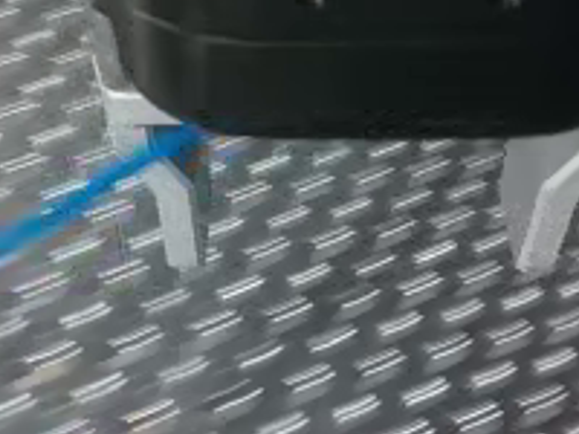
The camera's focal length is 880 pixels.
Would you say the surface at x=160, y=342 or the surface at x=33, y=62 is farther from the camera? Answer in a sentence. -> The surface at x=33, y=62 is further away.
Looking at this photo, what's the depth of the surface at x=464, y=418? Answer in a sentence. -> The depth is 22.5 cm.
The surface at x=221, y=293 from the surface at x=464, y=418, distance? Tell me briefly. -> Around 7.0 cm.
